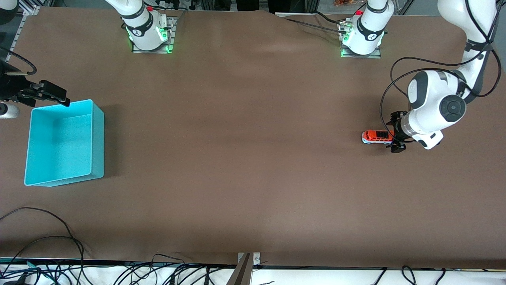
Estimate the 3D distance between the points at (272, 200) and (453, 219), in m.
0.711
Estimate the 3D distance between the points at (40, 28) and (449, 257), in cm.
210.1
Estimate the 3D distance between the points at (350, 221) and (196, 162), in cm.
66.1
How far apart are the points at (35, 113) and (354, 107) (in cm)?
135.9
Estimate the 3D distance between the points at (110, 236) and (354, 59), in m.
1.298
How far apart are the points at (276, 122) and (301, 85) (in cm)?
21.8
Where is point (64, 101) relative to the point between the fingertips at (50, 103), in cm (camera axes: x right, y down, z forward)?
5.5, -0.1, -2.5
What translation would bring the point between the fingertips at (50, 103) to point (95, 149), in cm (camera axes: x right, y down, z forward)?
-10.4, 13.3, 36.6
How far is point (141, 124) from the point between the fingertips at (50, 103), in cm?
45.7
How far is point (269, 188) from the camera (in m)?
1.043
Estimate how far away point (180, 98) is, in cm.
117.1
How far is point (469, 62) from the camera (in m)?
0.704
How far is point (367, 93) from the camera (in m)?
1.175
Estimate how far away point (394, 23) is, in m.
1.302
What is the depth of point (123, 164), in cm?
107.7
